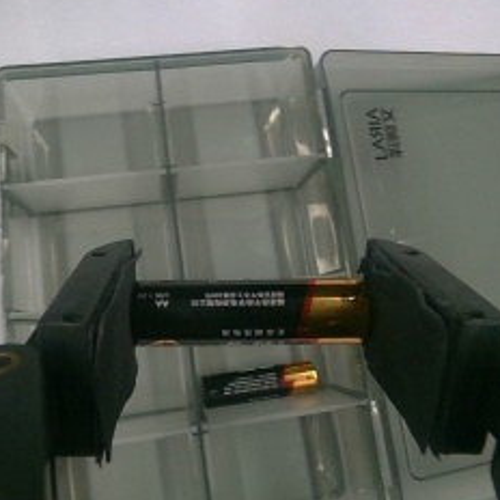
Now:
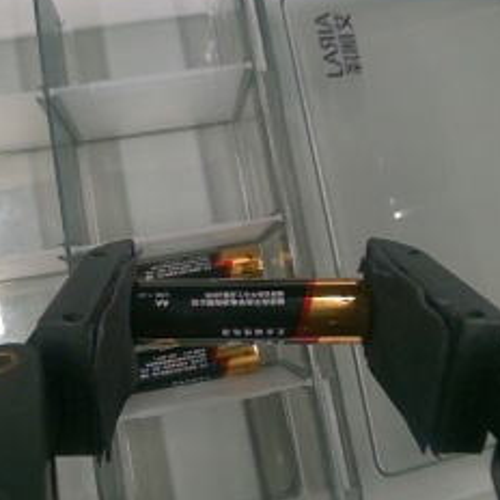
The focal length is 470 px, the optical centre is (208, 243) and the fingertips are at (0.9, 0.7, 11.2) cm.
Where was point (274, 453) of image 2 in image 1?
[324, 460]
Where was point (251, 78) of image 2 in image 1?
[321, 164]
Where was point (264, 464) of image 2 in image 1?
[315, 469]
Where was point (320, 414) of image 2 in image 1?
[372, 429]
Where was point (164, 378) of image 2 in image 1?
[243, 395]
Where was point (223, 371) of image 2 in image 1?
[288, 391]
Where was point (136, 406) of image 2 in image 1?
[219, 419]
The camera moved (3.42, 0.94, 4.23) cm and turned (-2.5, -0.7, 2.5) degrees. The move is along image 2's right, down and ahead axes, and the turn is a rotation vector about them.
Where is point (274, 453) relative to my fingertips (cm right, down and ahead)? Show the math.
Match in image 1: (324, 460)
Lens distortion: small
With the camera's turn undone = (324, 460) rotated by (2.5, 0.7, -2.5) degrees = (337, 431)
Parallax in x = 337 - 274 = 63 px
Pixels from centre = 337 - 208 = 129 px
Depth = (focal length * move right - pixels from centre * move ahead) / parallax = (470 * 3.42 - 129 * 4.23) / 63 = (1607.4 - 545.67) / 63 = 1061.73 / 63 = 16.9 cm
Right of the camera = (x - centre x) * depth / focal length = (274 - 208) * 16.9 / 470 = 2.4 cm
Down from the camera = (y - centre y) * depth / focal length = (453 - 243) * 16.9 / 470 = 7.6 cm
From the fingertips = (right, down, depth) - fingertips = (2.4, 7.6, 16.9) - (0.9, 0.7, 11.2) = (1.5, 6.9, 5.7) cm
Is that point where the fingertips would close? no
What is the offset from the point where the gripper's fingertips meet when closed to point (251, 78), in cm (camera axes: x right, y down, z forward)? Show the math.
Match in image 1: (321, 164)
Lens distortion: small
With the camera's turn undone = (321, 164) rotated by (2.5, 0.7, -2.5) degrees = (324, 137)
Parallax in x = 324 - 251 = 73 px
Pixels from centre = 324 - 208 = 116 px
Depth = (focal length * move right - pixels from centre * move ahead) / parallax = (470 * 3.42 - 116 * 4.23) / 73 = (1607.4 - 490.68) / 73 = 1116.72 / 73 = 15.3 cm
Right of the camera = (x - centre x) * depth / focal length = (251 - 208) * 15.3 / 470 = 1.4 cm
Down from the camera = (y - centre y) * depth / focal length = (78 - 243) * 15.3 / 470 = -5.4 cm
From the fingertips = (right, down, depth) - fingertips = (1.4, -5.4, 15.3) - (0.9, 0.7, 11.2) = (0.5, -6.1, 4.1) cm
Is that point where the fingertips would close? no
